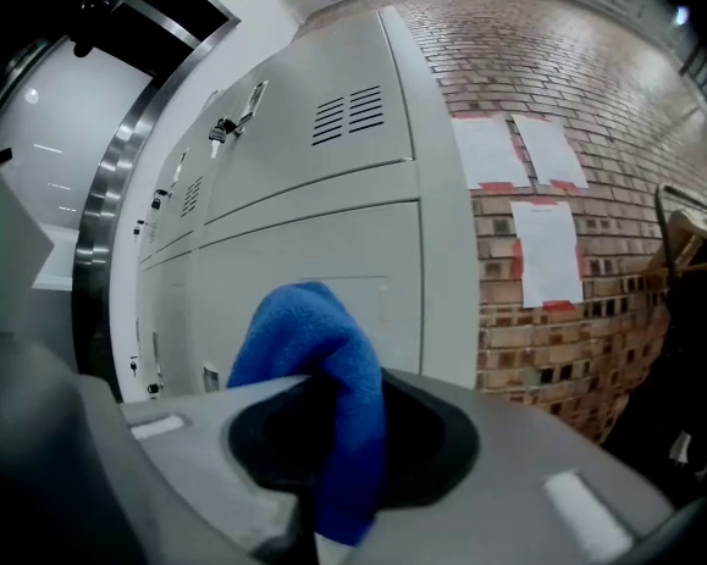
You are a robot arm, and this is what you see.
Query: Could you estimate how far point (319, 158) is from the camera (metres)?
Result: 0.136 m
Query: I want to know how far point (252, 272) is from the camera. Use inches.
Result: 6.0 in
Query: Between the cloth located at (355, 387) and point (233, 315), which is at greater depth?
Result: point (233, 315)
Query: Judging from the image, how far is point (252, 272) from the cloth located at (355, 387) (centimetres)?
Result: 13.1 cm
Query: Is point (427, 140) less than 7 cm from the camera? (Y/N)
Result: N
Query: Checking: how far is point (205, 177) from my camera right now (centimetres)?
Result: 22.4 cm
